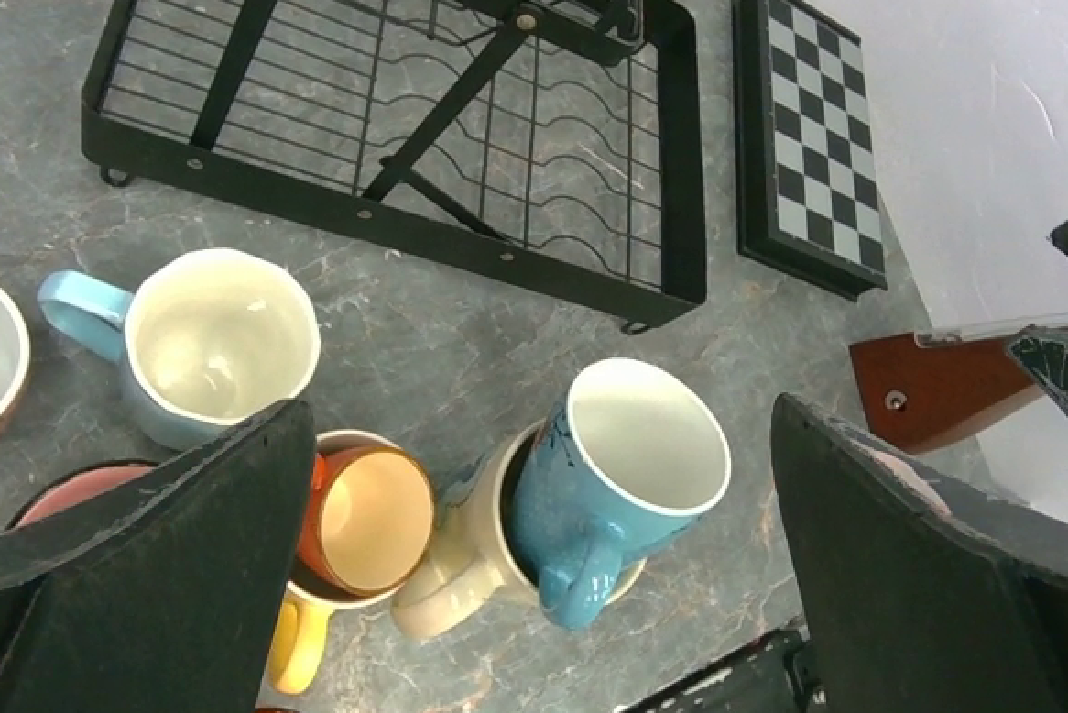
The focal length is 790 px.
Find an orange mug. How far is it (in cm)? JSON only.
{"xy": [367, 526], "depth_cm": 35.0}
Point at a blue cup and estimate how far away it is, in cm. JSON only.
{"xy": [636, 431], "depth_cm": 38.3}
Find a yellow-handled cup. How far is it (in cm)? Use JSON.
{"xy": [312, 600], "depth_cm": 34.2}
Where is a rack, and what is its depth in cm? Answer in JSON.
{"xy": [306, 90], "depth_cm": 52.2}
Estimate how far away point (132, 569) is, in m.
0.085
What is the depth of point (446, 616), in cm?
35.2
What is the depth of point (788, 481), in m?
0.137
